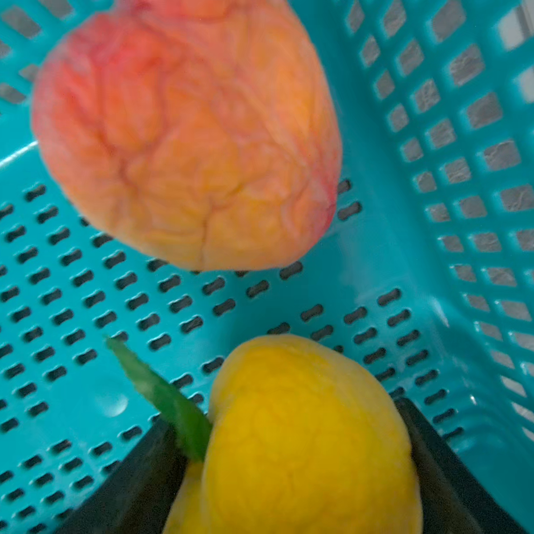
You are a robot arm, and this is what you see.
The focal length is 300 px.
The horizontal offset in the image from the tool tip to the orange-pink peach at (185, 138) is 0.02 m to the left.
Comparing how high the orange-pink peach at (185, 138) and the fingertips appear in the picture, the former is higher.
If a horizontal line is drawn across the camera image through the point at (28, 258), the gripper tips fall below it.
